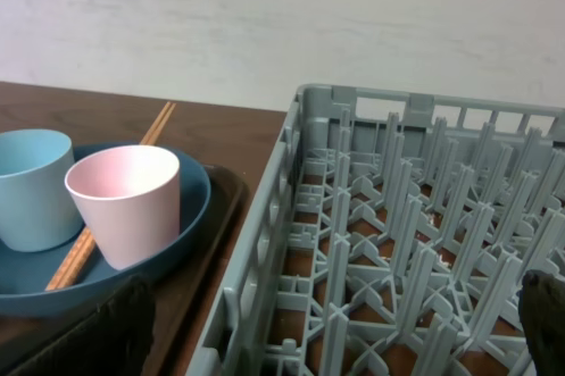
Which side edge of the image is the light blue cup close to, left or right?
left
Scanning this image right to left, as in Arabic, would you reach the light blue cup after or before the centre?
after
